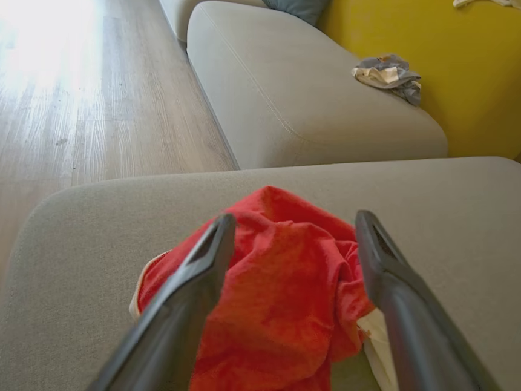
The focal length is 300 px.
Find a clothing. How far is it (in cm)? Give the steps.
Pixel: (382, 72)
Edge pixels: (361, 61), (420, 86)
Size in the image = √((420 - 361)² + (86 - 61)²) = 64 px
Physical size ≈ 18.1 cm
Distance from the camera = focal length × physical size / size in the image = 300 × 18.1 / 64 = 84.8 cm
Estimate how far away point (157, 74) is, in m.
1.340
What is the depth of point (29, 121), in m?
0.927
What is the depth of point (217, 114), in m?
0.993
